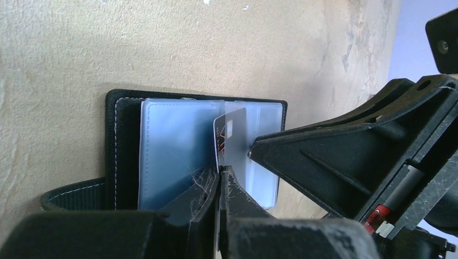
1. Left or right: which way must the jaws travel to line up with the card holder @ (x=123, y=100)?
left
